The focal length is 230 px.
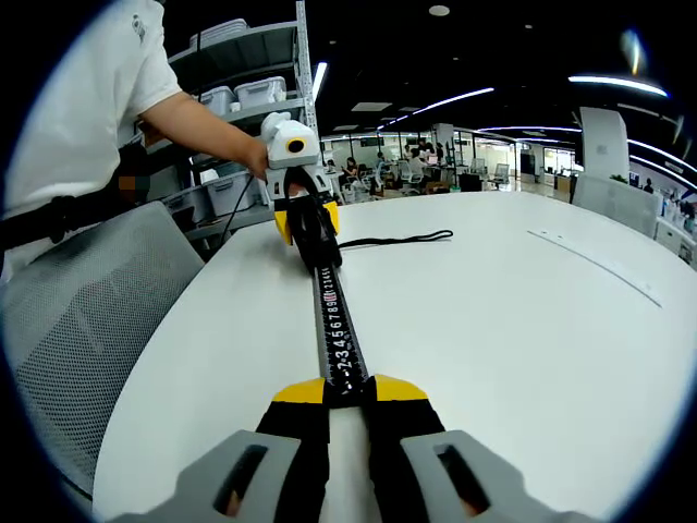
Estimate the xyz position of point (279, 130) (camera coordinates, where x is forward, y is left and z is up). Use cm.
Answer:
(27.2, 10.4, 19.9)

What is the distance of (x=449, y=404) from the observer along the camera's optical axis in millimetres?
102

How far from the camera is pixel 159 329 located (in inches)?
7.35

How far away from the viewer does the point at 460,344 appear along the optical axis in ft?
0.46

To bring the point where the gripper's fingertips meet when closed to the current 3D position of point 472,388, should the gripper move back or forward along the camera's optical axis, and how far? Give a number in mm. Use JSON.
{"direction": "back", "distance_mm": 18}

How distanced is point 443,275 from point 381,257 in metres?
0.09

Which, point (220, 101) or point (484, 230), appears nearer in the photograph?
point (484, 230)

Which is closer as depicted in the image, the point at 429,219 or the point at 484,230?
the point at 484,230

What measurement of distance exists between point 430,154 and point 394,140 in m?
1.23

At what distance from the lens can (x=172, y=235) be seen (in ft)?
1.03

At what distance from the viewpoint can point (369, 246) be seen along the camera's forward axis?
0.33 metres

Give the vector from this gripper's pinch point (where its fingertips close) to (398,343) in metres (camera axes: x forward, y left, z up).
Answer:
(0.028, -0.028, 0.010)

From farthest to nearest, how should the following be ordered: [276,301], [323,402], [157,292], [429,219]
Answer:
[429,219], [157,292], [276,301], [323,402]

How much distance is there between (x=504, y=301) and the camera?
0.569 ft

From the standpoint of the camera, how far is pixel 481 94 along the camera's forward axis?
3.22 m

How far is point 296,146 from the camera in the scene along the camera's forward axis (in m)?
0.29

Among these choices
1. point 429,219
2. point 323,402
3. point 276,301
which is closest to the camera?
point 323,402

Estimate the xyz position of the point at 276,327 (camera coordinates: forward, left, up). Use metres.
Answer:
(0.184, 0.065, -0.049)

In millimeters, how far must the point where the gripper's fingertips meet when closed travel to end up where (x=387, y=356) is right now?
26

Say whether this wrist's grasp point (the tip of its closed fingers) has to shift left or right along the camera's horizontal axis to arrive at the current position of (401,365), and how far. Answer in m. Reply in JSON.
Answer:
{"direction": "right", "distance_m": 0.027}

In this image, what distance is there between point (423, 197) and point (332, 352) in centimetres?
65.3

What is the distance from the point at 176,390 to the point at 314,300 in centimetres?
14.8

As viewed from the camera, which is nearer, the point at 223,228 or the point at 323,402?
the point at 323,402

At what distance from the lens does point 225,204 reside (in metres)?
1.22

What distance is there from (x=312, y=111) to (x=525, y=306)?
44.32 inches

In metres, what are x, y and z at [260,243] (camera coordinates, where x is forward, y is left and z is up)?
(0.430, 0.183, 0.053)

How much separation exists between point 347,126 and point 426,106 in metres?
2.15
